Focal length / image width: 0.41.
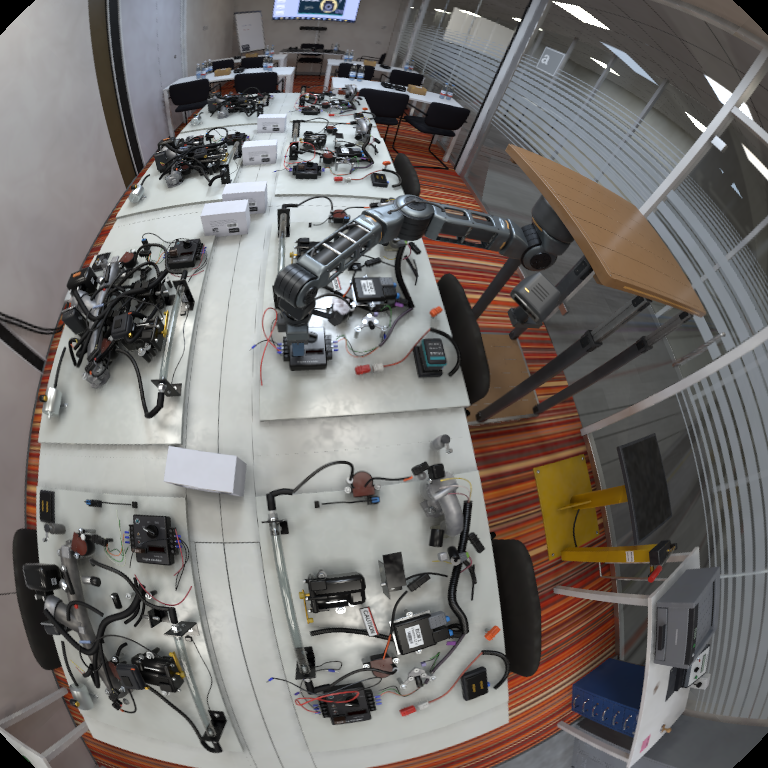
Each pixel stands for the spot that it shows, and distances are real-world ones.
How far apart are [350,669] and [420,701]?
23.0 centimetres

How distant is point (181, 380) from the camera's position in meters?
0.75

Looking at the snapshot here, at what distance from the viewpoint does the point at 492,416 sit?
1633 mm

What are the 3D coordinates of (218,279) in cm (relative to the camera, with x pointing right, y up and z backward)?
(-56.3, 35.6, -92.2)

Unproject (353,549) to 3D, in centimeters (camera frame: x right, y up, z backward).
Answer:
(-7.4, -40.3, -68.7)

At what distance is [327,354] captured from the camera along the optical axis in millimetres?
852

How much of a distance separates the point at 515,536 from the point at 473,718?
1.12 metres

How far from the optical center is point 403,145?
3.09 meters

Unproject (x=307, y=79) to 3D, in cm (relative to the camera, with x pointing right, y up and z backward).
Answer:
(-157.6, 627.4, -411.8)

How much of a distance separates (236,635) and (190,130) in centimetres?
264.7

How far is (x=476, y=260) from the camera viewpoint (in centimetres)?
235.4

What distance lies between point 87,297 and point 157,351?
0.35 m

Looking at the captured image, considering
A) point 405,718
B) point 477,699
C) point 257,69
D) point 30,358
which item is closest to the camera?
point 405,718

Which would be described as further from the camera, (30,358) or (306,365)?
(30,358)

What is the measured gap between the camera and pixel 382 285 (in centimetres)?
95.8

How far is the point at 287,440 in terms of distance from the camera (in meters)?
0.78

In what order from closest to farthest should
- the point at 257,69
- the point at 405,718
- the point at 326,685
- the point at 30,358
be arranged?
1. the point at 326,685
2. the point at 405,718
3. the point at 30,358
4. the point at 257,69

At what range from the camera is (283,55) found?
9.492 ft

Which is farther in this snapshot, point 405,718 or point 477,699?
point 477,699

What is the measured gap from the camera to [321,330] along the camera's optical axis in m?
0.87

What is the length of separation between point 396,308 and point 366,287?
124 mm

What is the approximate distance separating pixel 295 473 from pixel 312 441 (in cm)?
9.5

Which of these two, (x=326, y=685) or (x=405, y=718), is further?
(x=405, y=718)
